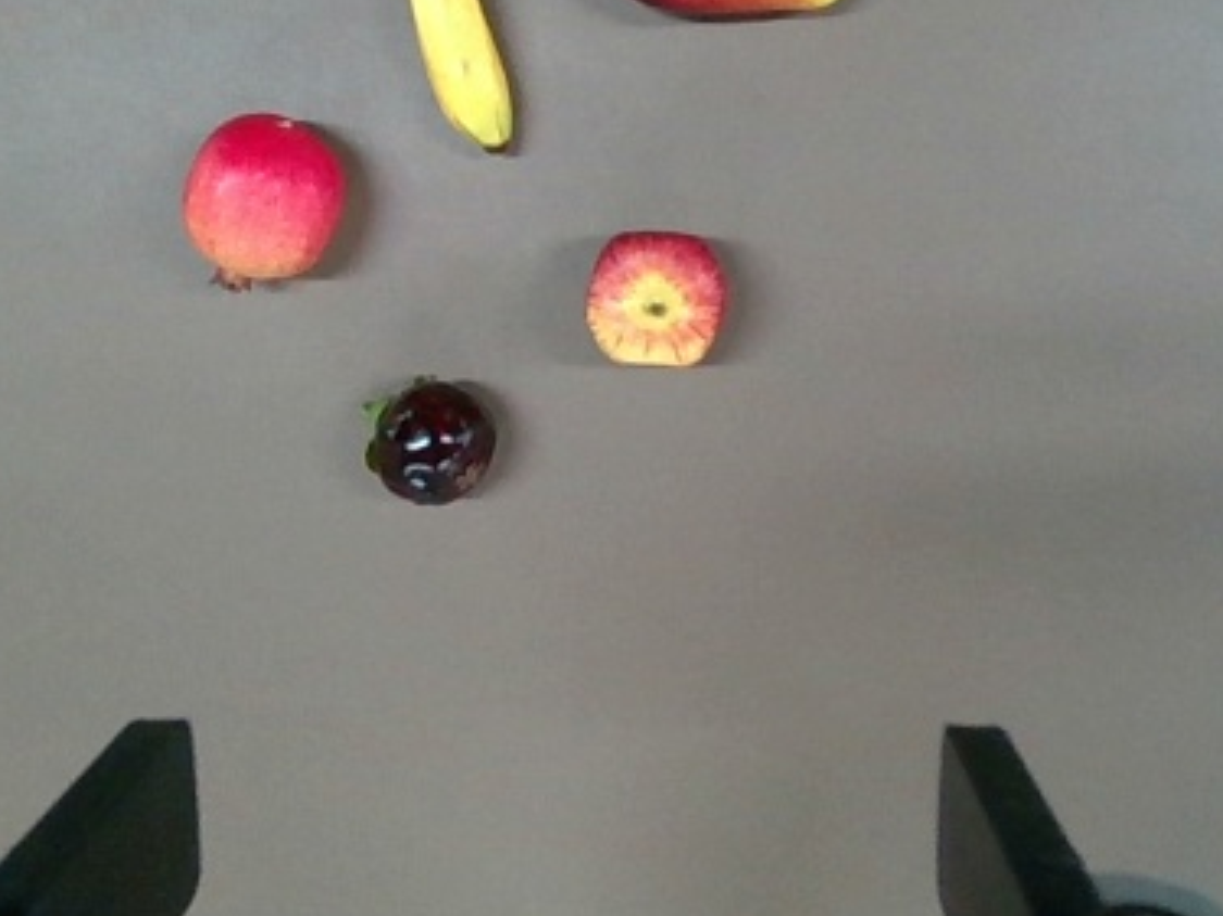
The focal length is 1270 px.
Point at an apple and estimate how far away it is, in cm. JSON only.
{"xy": [660, 291], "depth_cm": 58.2}
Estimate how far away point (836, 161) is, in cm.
63.3
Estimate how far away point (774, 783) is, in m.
0.671
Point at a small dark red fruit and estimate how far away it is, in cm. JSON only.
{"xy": [428, 431], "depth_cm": 60.8}
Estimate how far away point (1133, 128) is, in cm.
62.3
